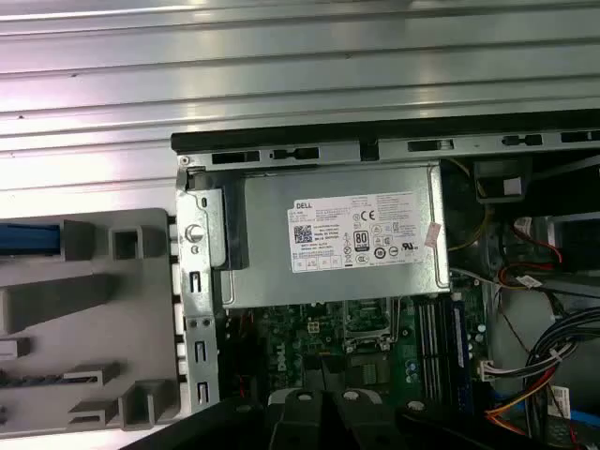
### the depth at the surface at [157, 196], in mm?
about 377 mm

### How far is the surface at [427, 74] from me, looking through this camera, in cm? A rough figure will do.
about 39 cm

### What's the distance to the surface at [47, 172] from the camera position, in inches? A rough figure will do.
about 15 in

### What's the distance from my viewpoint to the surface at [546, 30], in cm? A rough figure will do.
about 40 cm

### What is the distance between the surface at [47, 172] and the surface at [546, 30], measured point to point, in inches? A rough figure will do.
about 22 in

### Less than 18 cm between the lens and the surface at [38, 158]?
no

